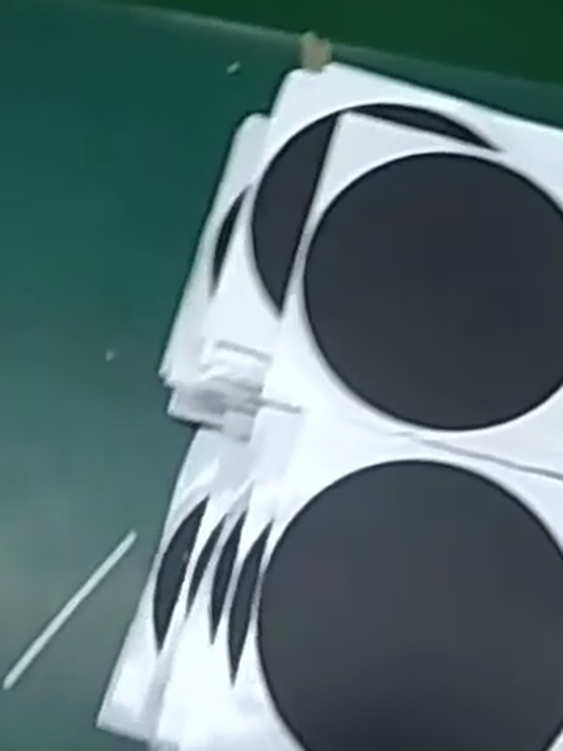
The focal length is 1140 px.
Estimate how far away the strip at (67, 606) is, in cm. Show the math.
Opposite edges: (135, 531), (1, 689)
Actual span ~ 7.7 cm
Span in pixels = sqrt((135 - 1)**2 + (689 - 531)**2) = 207 px
Distance from the camera = focal length * actual span / span in pixels = 1140 * 7.7 / 207 = 42.4 cm
